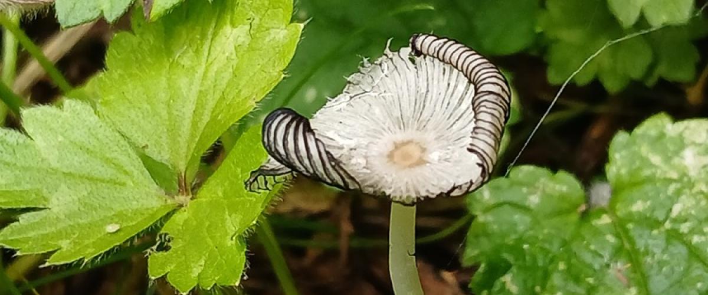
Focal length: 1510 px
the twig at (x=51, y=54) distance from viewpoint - 25.7 cm
